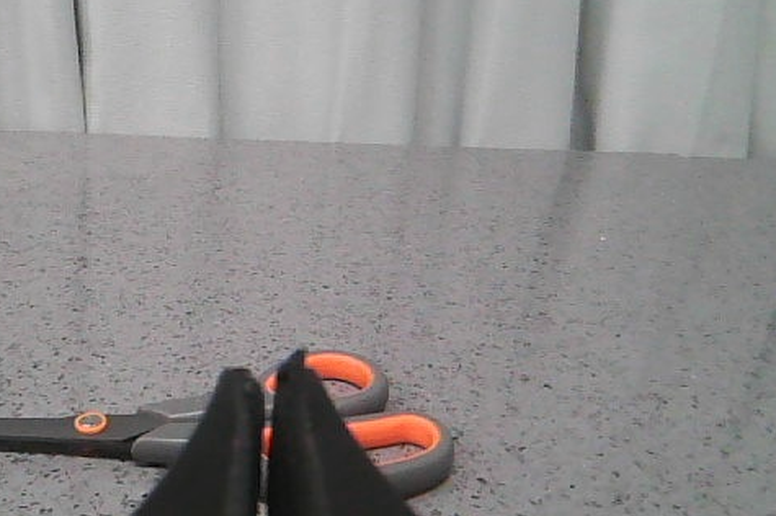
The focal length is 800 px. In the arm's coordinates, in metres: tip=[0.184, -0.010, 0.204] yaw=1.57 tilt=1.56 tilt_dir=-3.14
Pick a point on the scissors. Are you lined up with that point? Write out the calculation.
Scissors: at (151, 435)
Going straight down, the gripper lands: below the image
Gap right in the image ≈ -0.032 m
Gap up in the image ≈ 0.121 m
Image right, in the arm's axes = (cos(yaw), sin(yaw)) = (cos(1.57), sin(1.57)) = (0.001, 1.000)
Image up, in the arm's axes = (-sin(yaw), cos(yaw)) = (-1.000, 0.001)
Move = gap right × image right + gap up × image up = -0.032 × (0.001, 1.000) + 0.121 × (-1.000, 0.001) = (-0.121, -0.032) m
Goal = tip + move = (0.184, -0.010) + (-0.121, -0.032) = (0.063, -0.042) m
Length of the move = √((-0.121)² + (-0.032)²) = 0.125 m
Lined up (within 0.02 m)? 0.125 ≥ 0.02, so no
